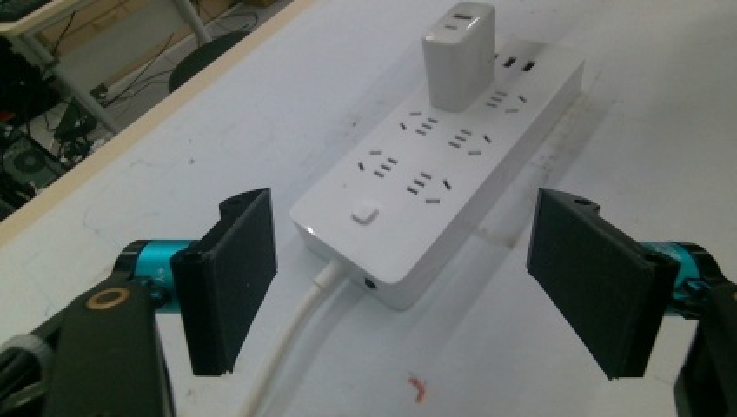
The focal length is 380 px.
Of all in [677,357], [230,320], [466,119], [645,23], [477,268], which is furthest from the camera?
[645,23]

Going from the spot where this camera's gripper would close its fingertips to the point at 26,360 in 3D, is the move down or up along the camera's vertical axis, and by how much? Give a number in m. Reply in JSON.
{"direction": "down", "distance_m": 0.017}

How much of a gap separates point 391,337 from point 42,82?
255.6cm

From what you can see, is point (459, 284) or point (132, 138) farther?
point (132, 138)

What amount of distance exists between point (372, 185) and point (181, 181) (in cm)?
18.8

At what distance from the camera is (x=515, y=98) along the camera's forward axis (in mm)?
243

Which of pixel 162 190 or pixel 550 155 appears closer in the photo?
pixel 550 155

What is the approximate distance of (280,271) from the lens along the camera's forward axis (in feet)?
0.777

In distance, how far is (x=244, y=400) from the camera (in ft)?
0.614

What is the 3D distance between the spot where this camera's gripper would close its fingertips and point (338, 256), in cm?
9.6

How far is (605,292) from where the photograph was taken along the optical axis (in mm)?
79

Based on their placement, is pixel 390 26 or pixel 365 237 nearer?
pixel 365 237

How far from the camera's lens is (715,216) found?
0.195 metres

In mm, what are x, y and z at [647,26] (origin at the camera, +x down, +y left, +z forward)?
(-148, -227, 305)

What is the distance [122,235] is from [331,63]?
0.247 meters

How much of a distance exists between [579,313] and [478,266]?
120 millimetres

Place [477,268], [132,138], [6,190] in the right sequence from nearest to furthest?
[477,268] < [132,138] < [6,190]

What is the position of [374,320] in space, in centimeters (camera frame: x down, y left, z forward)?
(6.0, -0.3, 20.2)

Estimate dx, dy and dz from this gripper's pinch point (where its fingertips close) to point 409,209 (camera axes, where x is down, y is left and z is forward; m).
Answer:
(-0.007, -0.012, 0.092)

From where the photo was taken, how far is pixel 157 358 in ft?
0.169

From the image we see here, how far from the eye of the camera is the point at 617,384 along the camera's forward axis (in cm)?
15.9

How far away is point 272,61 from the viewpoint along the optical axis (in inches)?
16.46

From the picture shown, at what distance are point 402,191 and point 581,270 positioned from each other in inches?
5.23

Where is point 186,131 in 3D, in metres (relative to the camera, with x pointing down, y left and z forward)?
(-0.076, 0.178, 0.368)

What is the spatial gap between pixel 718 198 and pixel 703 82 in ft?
0.344

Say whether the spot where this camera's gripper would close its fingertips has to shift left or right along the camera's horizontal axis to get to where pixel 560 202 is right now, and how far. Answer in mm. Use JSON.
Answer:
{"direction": "right", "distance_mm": 40}

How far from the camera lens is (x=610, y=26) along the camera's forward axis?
31.6cm
